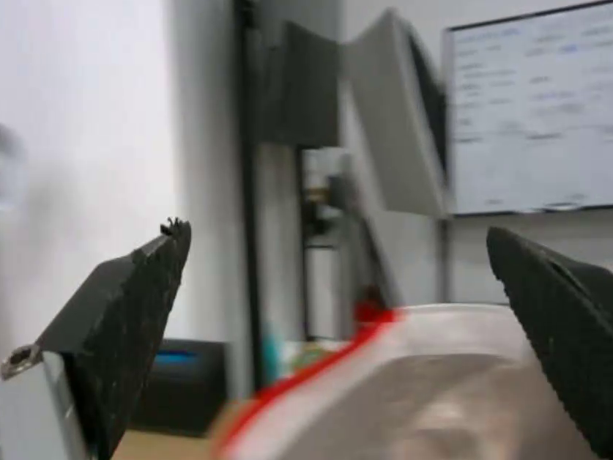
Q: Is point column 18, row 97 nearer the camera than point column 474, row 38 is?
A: Yes
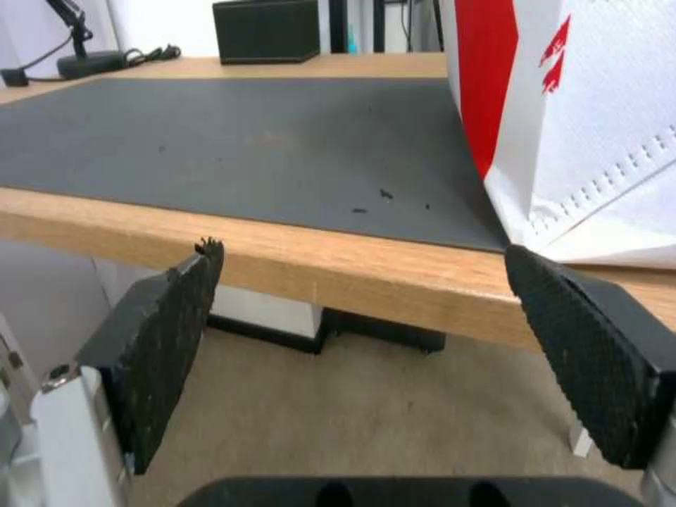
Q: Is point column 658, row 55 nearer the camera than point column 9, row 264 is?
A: Yes
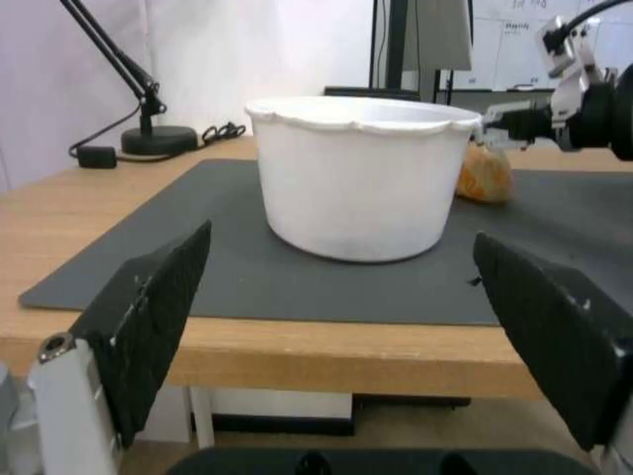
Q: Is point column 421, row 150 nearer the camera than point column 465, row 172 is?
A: Yes
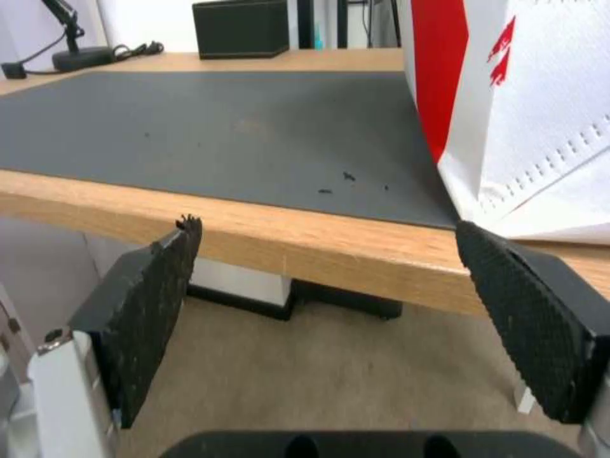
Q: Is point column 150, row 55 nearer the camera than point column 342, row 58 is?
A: No
